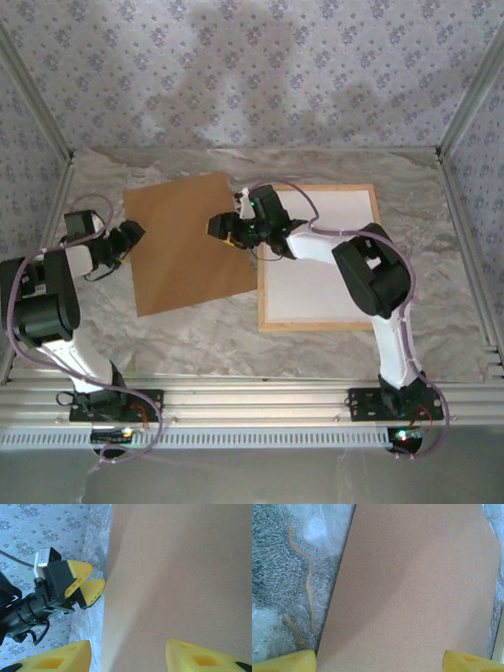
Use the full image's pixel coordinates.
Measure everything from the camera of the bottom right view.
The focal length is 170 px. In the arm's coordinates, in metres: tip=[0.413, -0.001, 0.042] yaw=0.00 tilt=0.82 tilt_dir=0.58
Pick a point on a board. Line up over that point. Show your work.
Board: at (409, 578)
Going straight down, the gripper lands at: (352, 647)
Offset right in the image ≈ 0.058 m
Offset up in the image ≈ 0.048 m
Image right, in the arm's axes = (cos(yaw), sin(yaw)) = (cos(0.00), sin(0.00)) = (1.000, 0.000)
Image up, in the arm's axes = (-sin(yaw), cos(yaw)) = (0.000, 1.000)
Move = offset right × image right + offset up × image up = 0.058 × (1.000, 0.000) + 0.048 × (0.000, 1.000) = (0.058, 0.048) m
New position = tip + move = (0.413, -0.001) + (0.058, 0.048) = (0.471, 0.047) m
Distance to move = √(0.058² + 0.048²) = 0.075 m
Lined up before the move (within 0.02 m)? 0.075 ≥ 0.02, so no
